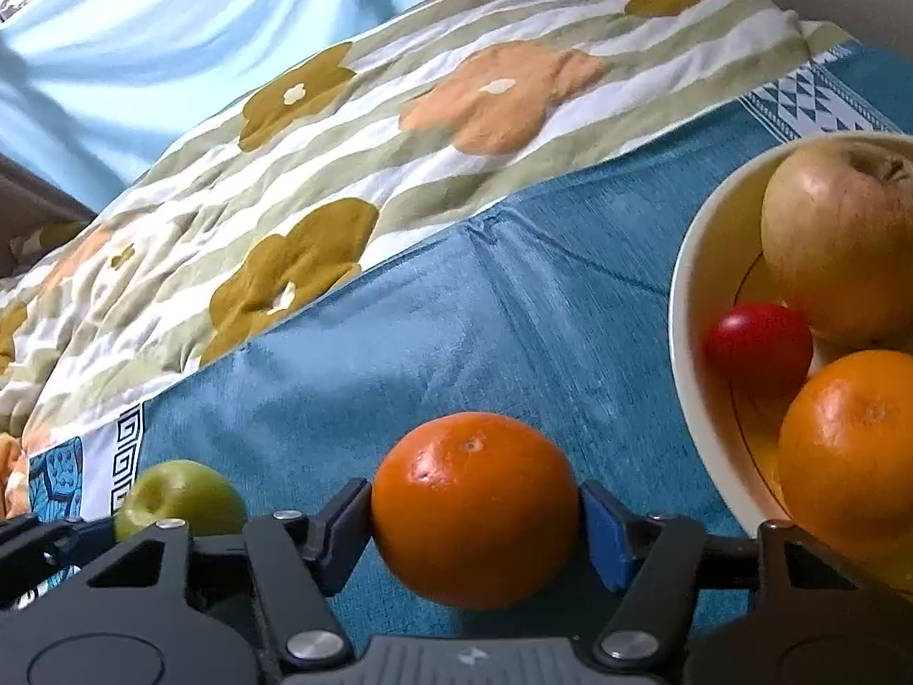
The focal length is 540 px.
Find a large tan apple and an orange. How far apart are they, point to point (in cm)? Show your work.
Large tan apple: at (858, 244), depth ≈ 11.6 cm
Orange: at (475, 509), depth ≈ 11.5 cm
Gap across the image ≈ 12.4 cm
Depth gap = 11.6 - 11.5 = 0.1 cm
Distance = √(gap across the image² + depth gap²) = √(12.4² + 0.1²) = 12.4 cm
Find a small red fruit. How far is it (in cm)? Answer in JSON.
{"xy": [758, 346], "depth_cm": 14.4}
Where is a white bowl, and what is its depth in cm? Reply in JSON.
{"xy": [692, 323], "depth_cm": 15.5}
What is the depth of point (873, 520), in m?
0.10
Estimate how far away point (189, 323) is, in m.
0.66
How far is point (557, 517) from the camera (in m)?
0.12
